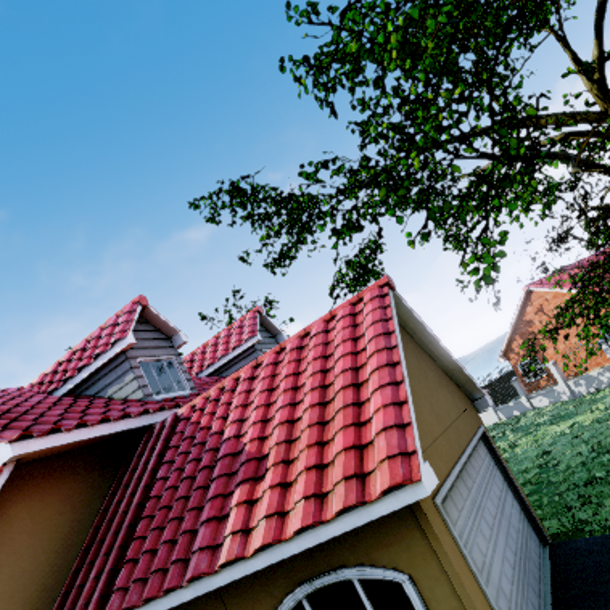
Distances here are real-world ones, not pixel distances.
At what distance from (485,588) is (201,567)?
3.23m

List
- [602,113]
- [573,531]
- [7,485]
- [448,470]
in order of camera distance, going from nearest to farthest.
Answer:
[448,470], [7,485], [573,531], [602,113]

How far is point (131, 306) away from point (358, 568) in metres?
9.30

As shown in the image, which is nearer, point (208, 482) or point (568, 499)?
point (208, 482)

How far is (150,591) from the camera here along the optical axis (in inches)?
239

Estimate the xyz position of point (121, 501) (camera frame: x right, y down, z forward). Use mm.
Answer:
(-3245, 3515, 8762)

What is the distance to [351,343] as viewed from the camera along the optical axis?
25.0 feet

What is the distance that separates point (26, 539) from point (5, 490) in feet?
2.82

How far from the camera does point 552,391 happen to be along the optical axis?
29675mm

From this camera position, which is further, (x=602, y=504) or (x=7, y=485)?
(x=602, y=504)

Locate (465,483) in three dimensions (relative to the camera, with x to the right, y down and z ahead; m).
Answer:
(2.43, 2.74, 7.56)

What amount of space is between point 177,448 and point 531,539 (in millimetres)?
6683

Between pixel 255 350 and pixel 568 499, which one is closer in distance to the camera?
pixel 568 499

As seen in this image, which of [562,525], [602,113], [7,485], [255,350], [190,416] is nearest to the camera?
[7,485]

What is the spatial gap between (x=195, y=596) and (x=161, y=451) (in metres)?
3.75

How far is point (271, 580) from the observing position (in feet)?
19.6

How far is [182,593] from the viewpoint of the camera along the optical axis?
233 inches

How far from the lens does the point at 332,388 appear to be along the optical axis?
23.3ft

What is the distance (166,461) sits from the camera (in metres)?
8.66

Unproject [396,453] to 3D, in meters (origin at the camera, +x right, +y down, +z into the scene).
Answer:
(0.94, 1.55, 5.16)

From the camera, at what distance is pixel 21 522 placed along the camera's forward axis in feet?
25.6

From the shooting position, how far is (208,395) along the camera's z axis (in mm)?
9847

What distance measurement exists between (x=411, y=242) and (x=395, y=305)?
289cm
